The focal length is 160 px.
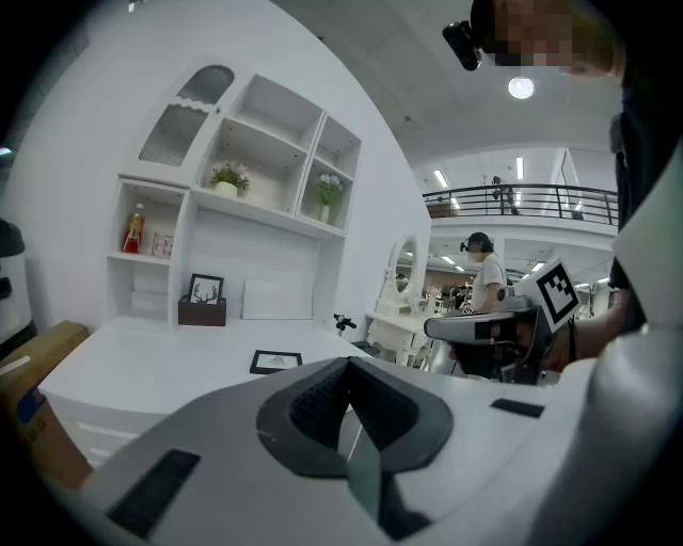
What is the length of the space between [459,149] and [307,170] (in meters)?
4.884

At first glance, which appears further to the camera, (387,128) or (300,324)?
(387,128)

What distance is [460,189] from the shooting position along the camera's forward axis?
134.58 inches

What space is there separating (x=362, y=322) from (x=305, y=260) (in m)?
0.752

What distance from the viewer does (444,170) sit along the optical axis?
12.163ft

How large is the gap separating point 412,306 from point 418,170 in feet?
14.954

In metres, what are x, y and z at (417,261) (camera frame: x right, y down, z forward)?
(0.885, -0.167, 1.848)

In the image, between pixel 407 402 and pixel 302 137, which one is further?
pixel 302 137

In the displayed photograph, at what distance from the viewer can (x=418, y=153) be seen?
3.580m

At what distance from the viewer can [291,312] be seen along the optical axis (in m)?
0.897

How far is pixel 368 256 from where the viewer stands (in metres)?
1.312

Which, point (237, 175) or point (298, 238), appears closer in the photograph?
point (237, 175)

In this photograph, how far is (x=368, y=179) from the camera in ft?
3.947

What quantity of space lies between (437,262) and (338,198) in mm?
4851

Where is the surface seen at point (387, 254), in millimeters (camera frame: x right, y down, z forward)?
(411, -202, 1492)

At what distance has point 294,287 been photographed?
0.927 meters

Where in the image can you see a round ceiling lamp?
[522, 87]

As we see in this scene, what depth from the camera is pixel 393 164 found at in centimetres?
141.7
